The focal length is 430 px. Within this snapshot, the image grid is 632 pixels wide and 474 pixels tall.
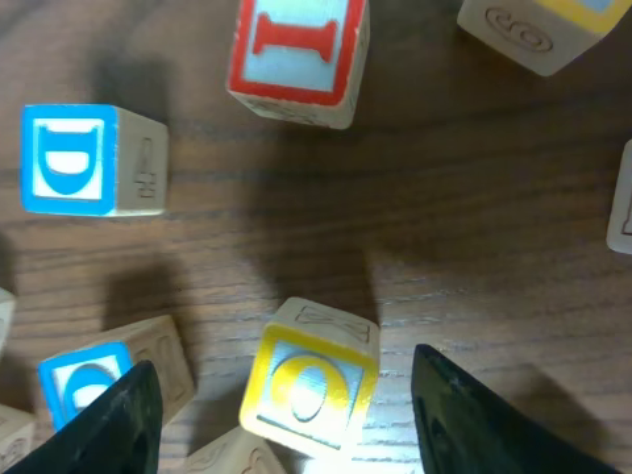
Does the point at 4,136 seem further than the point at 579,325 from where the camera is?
Yes

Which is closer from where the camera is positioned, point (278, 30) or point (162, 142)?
point (278, 30)

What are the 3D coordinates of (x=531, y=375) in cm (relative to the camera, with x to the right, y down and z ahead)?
(6.1, 4.0, 12.8)

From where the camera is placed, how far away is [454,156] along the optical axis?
0.127m

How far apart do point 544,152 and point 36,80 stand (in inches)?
6.63

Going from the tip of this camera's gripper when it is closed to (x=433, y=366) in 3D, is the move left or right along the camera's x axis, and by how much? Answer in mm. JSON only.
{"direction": "right", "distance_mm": 32}

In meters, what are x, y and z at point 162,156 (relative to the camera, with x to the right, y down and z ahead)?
(-0.050, -0.026, 0.135)

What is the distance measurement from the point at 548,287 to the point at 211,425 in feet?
0.373

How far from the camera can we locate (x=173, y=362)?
0.440 ft

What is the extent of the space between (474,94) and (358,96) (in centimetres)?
3.2

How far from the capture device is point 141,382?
0.263 ft

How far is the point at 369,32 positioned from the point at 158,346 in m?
0.114

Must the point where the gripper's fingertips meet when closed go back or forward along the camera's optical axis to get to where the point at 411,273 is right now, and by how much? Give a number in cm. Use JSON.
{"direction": "forward", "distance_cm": 3.7}

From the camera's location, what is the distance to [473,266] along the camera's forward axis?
12.8 centimetres

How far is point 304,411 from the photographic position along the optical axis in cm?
10.7

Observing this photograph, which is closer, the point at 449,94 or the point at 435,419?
the point at 435,419

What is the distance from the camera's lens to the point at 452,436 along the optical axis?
3.04 inches

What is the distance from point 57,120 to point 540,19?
0.122 meters

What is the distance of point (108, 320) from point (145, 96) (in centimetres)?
7.9

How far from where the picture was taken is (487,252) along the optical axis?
12.8 cm

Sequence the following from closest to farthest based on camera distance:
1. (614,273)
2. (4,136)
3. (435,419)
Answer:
(435,419) < (614,273) < (4,136)

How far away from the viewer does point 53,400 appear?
11.7 cm

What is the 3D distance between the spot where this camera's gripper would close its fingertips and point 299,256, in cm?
5.0

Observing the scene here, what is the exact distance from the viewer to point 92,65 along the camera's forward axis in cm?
14.1

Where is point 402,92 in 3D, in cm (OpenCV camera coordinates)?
(2.5, -4.2, 12.8)

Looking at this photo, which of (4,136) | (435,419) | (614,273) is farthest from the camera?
(4,136)

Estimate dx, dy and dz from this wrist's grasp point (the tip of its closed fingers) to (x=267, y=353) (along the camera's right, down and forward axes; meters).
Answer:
(-0.002, -0.005, 0.012)
